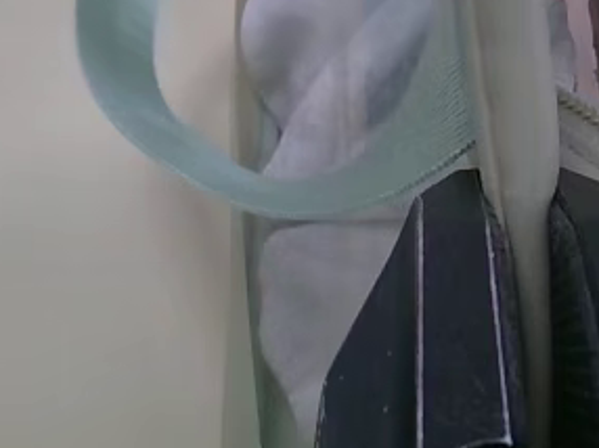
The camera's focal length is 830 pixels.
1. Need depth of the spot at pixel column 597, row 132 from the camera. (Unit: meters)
0.091m
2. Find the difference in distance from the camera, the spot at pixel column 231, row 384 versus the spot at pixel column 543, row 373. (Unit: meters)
0.135m
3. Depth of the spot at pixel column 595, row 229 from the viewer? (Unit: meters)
0.072m
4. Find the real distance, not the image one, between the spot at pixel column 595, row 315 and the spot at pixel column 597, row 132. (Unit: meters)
0.033m
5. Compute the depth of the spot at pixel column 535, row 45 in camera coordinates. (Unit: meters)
0.082m
